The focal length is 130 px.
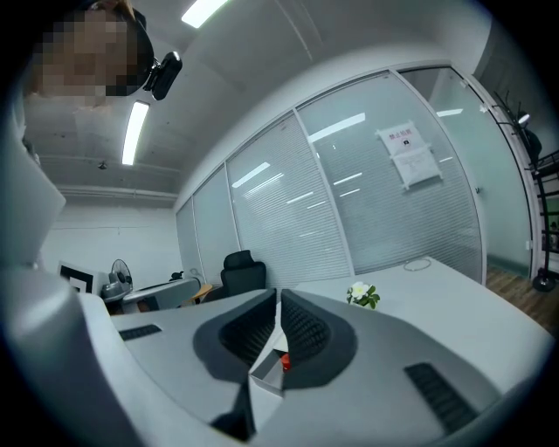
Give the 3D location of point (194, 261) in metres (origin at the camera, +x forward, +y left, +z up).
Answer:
(2.127, 1.613, -0.675)

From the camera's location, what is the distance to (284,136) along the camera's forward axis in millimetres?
1167

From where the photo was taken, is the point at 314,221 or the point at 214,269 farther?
the point at 214,269

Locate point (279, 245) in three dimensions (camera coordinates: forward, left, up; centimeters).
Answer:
(119.1, 1.8, -19.1)

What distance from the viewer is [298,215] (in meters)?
1.098

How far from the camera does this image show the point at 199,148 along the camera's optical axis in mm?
2114

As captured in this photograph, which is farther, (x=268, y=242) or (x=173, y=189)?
(x=173, y=189)

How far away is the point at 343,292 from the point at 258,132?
169.6 cm

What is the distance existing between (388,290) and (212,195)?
211.4cm

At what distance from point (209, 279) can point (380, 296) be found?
2.182m

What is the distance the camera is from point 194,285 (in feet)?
0.550

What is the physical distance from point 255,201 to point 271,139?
68.5 cm

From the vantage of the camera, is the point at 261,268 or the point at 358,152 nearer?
the point at 358,152

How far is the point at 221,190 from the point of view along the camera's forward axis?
1.651m

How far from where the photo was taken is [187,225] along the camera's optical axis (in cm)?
227.4

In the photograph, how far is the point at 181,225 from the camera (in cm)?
247.4

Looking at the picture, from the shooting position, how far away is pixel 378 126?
0.745 metres

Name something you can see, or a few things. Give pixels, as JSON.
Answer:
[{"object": "red cap", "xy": [283, 360]}]
